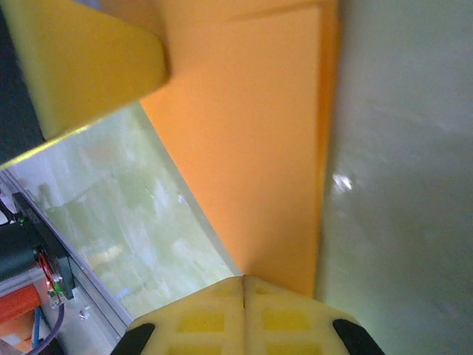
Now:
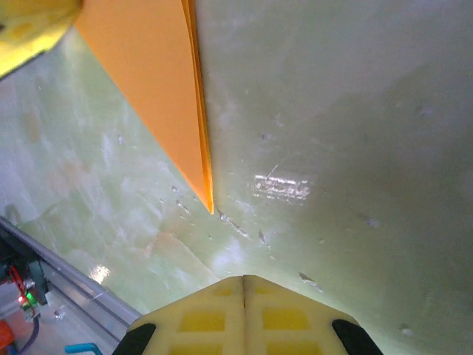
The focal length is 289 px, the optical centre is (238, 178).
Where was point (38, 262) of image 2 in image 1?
[67, 258]
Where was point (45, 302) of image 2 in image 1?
[71, 297]
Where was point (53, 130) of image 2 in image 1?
[94, 148]
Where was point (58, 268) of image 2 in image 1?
[86, 273]
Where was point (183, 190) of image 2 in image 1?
hidden
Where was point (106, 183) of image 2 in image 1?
[153, 231]
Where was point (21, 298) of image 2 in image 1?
[47, 283]
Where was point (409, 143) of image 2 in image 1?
out of view
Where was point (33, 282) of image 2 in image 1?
[61, 277]
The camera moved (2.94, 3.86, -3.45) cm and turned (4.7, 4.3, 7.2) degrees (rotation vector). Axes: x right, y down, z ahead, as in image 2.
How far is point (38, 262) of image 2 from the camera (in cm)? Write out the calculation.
Same point in image 1: (67, 258)
Lens distortion: small
Corrected for the turn = (67, 258) rotated by (-4.7, -4.3, -7.2) degrees = (45, 313)
Shift in y = 313 - 262 = 51 px
Pixels from centre = 313 - 178 = 135 px
Depth = (focal length * move down - pixels from centre * move ahead) / shift = (289 * 3.86 - 135 * (-3.45)) / 51 = (1115.54 - (-465.75)) / 51 = 1581.29 / 51 = 31.0 cm
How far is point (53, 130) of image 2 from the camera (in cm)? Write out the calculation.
Same point in image 1: (94, 148)
Lens distortion: small
Corrected for the turn = (94, 148) rotated by (-4.7, -4.3, -7.2) degrees = (65, 191)
Shift in y = 191 - 130 = 61 px
Pixels from centre = 191 - 178 = 13 px
Depth = (focal length * move down - pixels from centre * move ahead) / shift = (289 * 3.86 - 13 * (-3.45)) / 61 = (1115.54 - (-44.85)) / 61 = 1160.39 / 61 = 19.0 cm
